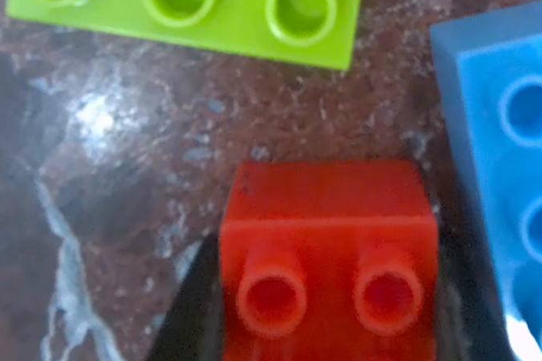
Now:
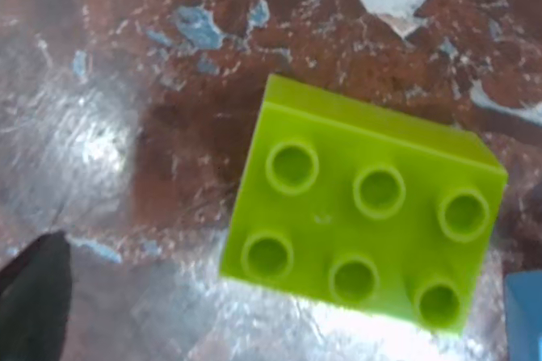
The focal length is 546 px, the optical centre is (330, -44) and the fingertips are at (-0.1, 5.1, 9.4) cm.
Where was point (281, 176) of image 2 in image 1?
out of view
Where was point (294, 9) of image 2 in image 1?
out of view
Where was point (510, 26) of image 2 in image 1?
out of view
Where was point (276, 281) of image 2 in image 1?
[75, 4]
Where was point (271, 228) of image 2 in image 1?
out of view
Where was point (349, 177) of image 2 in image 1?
out of view
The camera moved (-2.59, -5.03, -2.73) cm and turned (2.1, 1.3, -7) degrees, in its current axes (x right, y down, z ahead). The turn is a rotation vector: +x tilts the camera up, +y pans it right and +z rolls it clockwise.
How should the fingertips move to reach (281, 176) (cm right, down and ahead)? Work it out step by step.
Same point in image 1: out of view, so can't triangulate
Depth ≈ 9.8 cm
Right of the camera ≈ -0.9 cm
Down from the camera ≈ 3.7 cm
Offset = (right, down, depth) - fingertips = (-0.9, 3.7, 9.8) - (-0.1, 5.1, 9.4) = (-0.8, -1.4, 0.4) cm
Between the fingers? maybe
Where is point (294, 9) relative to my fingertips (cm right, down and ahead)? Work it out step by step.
Same point in image 1: out of view, so can't triangulate
Depth ≈ 11.8 cm
Right of the camera = (x - centre x) * depth / focal length = (294 - 330) * 11.8 / 546 = -0.8 cm
Down from the camera = (y - centre y) * depth / focal length = (9 - (-44)) * 11.8 / 546 = 1.1 cm
Offset = (right, down, depth) - fingertips = (-0.8, 1.1, 11.8) - (-0.1, 5.1, 9.4) = (-0.7, -4.0, 2.4) cm
Between the fingers? no
